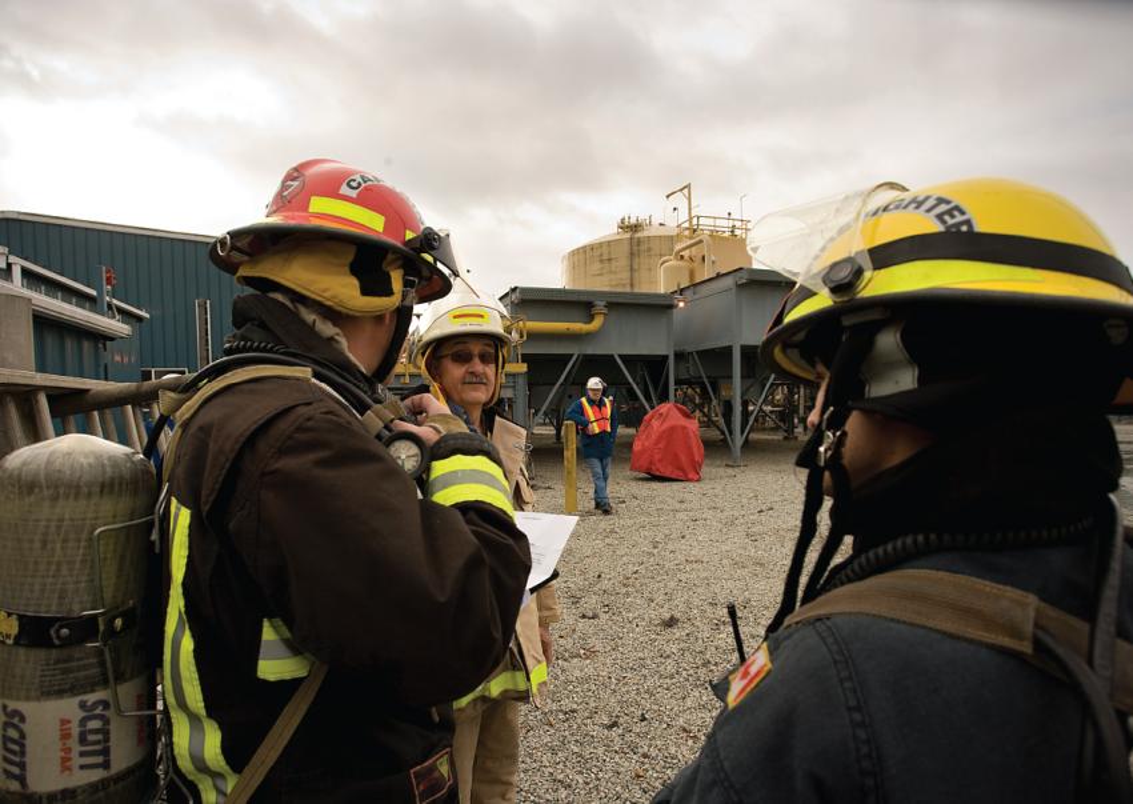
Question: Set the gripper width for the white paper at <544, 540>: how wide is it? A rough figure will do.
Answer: roughly 0.2 m

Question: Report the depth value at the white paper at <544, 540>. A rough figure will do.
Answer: roughly 2.0 m

